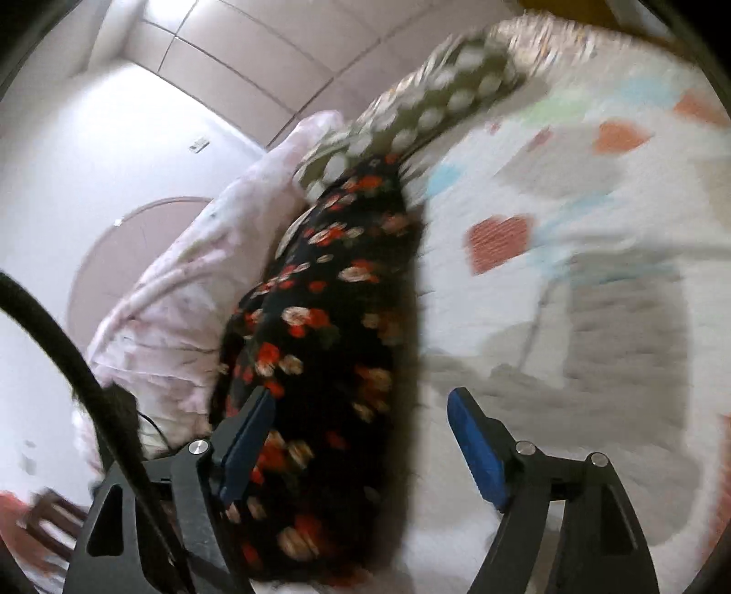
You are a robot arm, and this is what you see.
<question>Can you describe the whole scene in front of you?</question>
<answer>My two gripper fingers are over a bed covered with a pale sheet that has colorful patches, including red-orange heart shapes. A black cloth item with red and cream flowers lies on the bed, next to a rolled or bunched pale pink floral cover and a green polka-dot item that looks like a pillow. A white wall and large tan tiles or panels are visible behind the bed.</answer>
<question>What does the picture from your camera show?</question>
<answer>It shows my gripper above a bed with a black floral cloth item, a pale pink floral cover and a green polka-dot cushion on a patterned sheet.</answer>
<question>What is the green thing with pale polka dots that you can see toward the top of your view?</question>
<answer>It looks like a pillow or cushion.</answer>
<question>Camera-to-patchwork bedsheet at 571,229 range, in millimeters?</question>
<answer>142</answer>
